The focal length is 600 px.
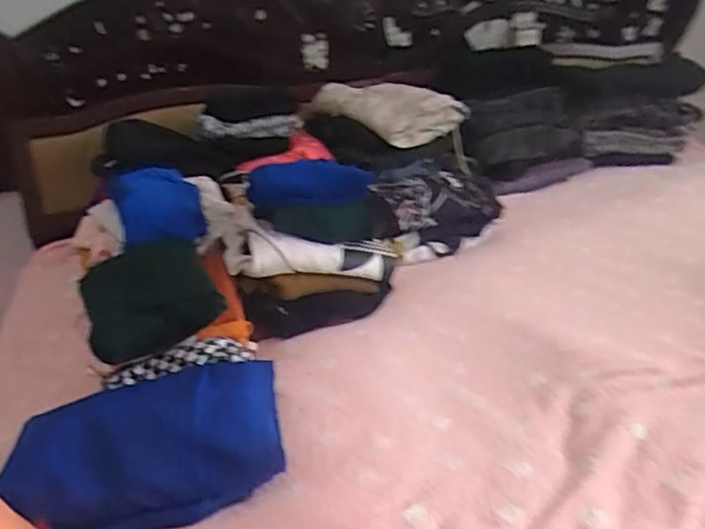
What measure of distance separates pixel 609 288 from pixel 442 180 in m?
0.39

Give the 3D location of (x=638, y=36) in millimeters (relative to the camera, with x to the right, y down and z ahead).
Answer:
(833, -663, 1785)

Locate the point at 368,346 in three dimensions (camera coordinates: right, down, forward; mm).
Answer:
(24, 125, 906)

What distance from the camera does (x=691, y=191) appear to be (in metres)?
1.28

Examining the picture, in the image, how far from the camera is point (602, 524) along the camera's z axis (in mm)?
625

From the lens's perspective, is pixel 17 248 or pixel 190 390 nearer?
pixel 190 390

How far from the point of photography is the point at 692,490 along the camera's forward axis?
658 mm

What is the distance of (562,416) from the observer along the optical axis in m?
0.78

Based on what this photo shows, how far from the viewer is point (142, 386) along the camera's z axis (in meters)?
0.81

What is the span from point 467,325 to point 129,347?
1.653ft

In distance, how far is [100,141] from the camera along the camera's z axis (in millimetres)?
1292

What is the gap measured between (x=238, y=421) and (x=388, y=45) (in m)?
1.15

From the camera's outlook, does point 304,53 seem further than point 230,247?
Yes

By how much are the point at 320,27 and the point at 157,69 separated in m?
0.44

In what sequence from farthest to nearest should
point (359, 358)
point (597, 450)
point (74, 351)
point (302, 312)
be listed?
point (74, 351)
point (302, 312)
point (359, 358)
point (597, 450)

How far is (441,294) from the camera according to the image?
3.260ft

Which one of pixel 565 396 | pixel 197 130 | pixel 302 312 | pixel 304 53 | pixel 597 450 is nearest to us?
pixel 597 450

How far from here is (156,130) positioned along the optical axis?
1338 millimetres

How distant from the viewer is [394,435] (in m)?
0.76

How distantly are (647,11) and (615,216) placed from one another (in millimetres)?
847

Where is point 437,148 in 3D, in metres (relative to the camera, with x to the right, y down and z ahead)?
(0.187, -0.256, 1.327)

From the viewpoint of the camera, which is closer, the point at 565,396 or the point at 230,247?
the point at 565,396

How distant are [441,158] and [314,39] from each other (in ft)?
1.53
